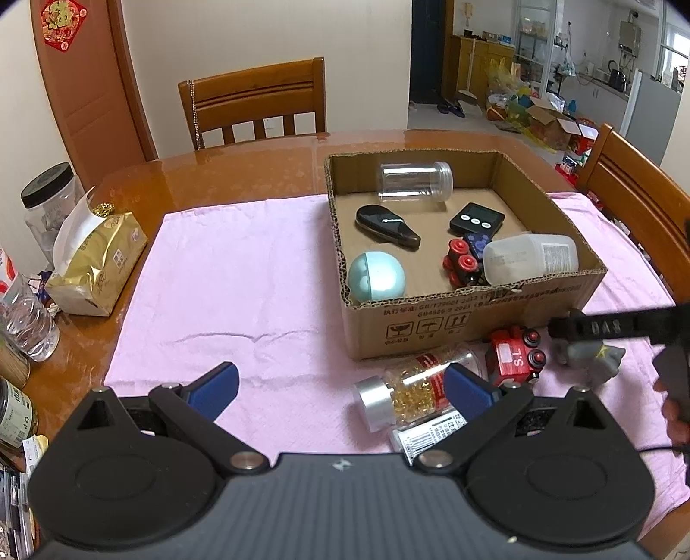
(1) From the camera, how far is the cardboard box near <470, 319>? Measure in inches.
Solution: Its depth is about 9.4 inches.
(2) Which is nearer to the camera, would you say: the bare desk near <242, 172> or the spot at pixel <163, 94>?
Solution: The bare desk near <242, 172> is nearer the lens.
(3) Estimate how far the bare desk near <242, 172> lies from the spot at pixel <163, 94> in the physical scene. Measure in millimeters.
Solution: Approximately 1803 millimeters.
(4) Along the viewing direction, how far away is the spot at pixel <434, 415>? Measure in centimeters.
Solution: Roughly 22.3 centimeters.
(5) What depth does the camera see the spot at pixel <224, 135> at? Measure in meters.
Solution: The spot at pixel <224, 135> sits about 0.754 meters away.
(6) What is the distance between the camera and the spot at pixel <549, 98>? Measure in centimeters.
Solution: 251.2 centimeters, roughly.
